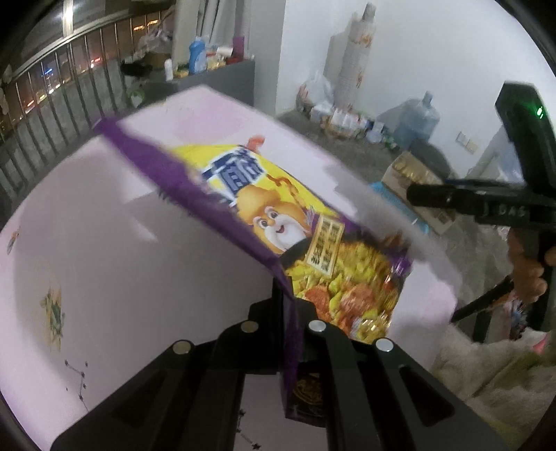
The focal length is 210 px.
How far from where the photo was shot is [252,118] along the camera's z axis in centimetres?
30.0

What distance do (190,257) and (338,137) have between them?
125.8cm

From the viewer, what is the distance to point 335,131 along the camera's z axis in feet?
3.777

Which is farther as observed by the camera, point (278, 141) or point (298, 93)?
point (298, 93)

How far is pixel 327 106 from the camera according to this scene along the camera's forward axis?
1241mm

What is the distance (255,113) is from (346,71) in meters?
1.310

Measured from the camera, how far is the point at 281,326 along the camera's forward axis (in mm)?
80

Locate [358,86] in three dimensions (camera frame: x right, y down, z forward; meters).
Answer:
(0.572, -1.052, 1.184)

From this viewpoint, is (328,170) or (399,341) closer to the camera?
(399,341)

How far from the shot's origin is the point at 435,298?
6.22 inches

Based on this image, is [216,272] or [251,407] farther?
[216,272]

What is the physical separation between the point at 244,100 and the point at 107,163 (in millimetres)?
1109

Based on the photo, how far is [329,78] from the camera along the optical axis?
4.222 ft

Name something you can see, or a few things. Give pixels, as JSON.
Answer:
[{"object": "purple-and-yellow noodle packet", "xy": [278, 222]}]

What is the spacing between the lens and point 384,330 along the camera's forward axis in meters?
0.131

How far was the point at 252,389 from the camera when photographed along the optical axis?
110 millimetres

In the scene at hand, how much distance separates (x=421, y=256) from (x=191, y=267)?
217 millimetres

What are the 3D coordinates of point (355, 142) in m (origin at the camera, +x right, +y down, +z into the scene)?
(0.473, -0.558, 1.173)
